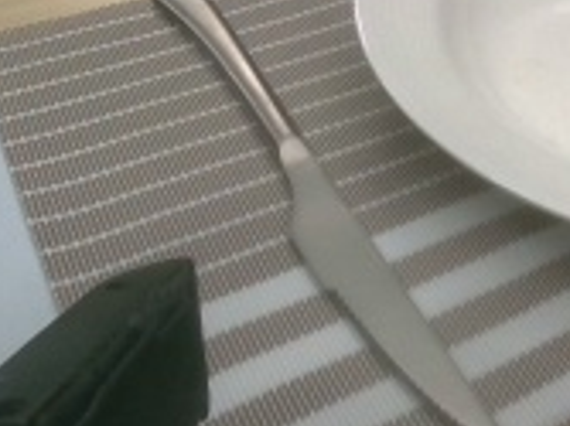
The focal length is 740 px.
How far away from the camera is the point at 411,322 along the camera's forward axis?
204mm

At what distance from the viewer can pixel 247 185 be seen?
24.5cm

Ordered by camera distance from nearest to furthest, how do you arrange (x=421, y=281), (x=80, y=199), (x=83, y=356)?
(x=83, y=356) → (x=421, y=281) → (x=80, y=199)

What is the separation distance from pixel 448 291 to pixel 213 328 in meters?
0.07

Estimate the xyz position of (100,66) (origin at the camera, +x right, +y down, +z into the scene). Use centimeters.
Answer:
(-6.5, -5.3, 28.8)

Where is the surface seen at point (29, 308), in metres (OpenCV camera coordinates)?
(-0.069, 0.027, 0.218)

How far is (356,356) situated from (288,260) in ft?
0.13

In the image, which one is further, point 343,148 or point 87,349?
point 343,148

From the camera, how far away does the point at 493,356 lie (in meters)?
0.20

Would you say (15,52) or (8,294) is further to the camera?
(15,52)

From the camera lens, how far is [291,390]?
0.639 ft

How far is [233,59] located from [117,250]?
0.289 feet

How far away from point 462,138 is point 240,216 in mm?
73

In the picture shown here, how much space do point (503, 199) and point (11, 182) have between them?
0.512 feet

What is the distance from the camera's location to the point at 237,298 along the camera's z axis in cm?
21.6

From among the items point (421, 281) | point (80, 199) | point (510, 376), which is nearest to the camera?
point (510, 376)

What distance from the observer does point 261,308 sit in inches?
8.38

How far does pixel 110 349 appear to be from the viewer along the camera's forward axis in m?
0.08

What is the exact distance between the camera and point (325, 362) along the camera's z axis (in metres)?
0.20

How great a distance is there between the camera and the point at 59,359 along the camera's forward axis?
7.4cm

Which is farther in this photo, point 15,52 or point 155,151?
point 15,52

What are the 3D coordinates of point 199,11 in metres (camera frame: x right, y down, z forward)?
(-0.031, -0.077, 0.297)

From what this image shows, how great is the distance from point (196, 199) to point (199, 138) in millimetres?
29
